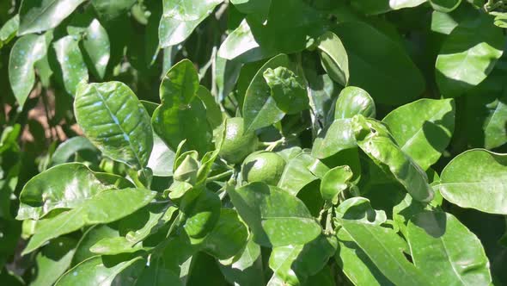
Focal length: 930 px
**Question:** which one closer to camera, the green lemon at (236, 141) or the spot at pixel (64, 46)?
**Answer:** Going with the green lemon at (236, 141).

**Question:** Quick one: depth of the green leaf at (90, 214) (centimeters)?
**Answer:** Somewhere near 62.7 cm.

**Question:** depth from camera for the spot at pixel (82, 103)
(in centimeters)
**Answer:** Somewhere near 70.0 cm.

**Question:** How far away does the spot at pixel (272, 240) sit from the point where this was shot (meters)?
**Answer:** Roughly 0.618 m.

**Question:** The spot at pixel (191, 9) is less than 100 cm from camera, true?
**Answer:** Yes.

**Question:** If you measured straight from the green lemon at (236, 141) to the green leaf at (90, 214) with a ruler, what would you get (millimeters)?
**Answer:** I get 174 mm.

